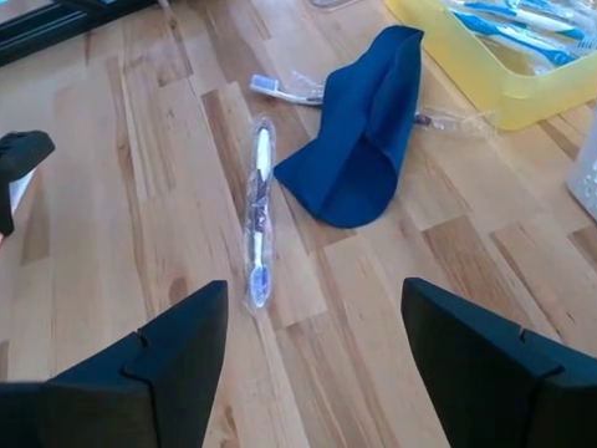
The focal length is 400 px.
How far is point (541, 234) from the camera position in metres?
0.300

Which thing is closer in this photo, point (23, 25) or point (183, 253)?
point (183, 253)

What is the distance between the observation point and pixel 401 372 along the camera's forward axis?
271 millimetres

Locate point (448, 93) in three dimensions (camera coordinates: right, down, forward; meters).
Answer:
(0.140, -0.121, 0.380)

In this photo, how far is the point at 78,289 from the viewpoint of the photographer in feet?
1.140

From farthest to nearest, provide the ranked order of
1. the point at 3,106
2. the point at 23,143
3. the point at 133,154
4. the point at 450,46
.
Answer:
1. the point at 3,106
2. the point at 133,154
3. the point at 450,46
4. the point at 23,143

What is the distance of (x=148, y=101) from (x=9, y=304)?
0.834 ft

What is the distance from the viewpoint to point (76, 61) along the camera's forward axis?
52.4 cm

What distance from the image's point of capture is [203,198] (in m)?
0.373

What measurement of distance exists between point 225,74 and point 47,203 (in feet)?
0.776

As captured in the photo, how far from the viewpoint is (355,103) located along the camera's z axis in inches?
13.87

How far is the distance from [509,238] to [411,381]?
0.424 ft

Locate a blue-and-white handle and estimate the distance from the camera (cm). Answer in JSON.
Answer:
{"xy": [260, 220], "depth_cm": 34.1}

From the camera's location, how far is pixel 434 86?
388 mm

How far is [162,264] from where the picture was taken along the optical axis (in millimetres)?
345

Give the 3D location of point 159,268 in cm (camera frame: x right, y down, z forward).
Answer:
(-12.0, 3.8, 34.4)

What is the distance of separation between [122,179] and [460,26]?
1.114 ft

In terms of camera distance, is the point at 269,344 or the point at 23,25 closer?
the point at 269,344

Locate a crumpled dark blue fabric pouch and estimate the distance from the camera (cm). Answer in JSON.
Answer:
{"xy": [366, 125], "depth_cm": 34.9}
